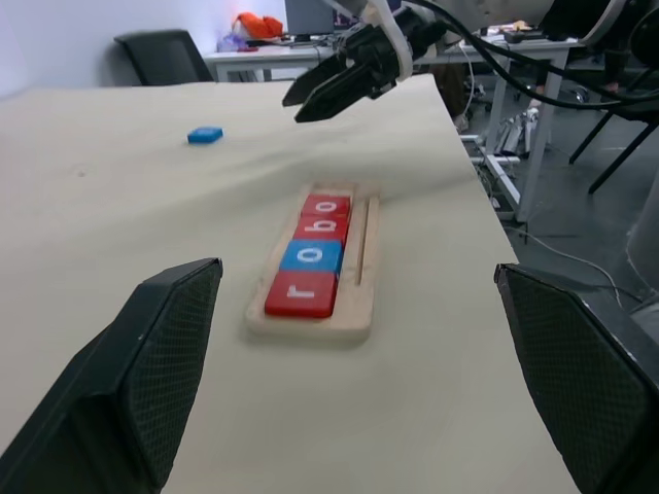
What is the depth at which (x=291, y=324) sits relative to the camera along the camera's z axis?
7.43 inches

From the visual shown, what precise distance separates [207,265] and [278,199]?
22.7 cm

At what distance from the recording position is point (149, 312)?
6.9cm

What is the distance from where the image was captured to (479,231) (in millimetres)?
263

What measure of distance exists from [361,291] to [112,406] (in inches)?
6.12

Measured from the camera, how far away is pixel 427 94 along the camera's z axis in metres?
0.59

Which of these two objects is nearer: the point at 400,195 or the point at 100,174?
the point at 400,195

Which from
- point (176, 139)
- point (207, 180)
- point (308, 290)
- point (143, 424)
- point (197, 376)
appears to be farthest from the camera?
point (176, 139)

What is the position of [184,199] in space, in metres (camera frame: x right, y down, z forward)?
(-0.117, -0.041, 0.328)

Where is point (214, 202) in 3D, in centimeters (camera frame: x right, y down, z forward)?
(-9.0, -3.7, 31.9)

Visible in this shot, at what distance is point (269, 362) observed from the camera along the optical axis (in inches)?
7.00

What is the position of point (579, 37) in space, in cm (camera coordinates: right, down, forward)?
(21.0, -17.9, 33.5)

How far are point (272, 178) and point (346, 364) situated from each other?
21.6cm

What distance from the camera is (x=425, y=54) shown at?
1.138 feet

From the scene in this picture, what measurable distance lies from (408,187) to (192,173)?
0.20m

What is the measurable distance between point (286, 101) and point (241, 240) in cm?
21.3

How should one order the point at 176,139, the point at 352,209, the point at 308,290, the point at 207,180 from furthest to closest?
the point at 176,139 → the point at 207,180 → the point at 352,209 → the point at 308,290

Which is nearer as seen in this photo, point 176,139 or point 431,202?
point 431,202

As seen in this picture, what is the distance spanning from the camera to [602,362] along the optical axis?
0.06 m

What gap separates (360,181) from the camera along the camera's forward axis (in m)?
0.33

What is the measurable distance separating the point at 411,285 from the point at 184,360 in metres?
0.16

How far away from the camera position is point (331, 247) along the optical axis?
0.762 ft

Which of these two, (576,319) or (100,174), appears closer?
(576,319)
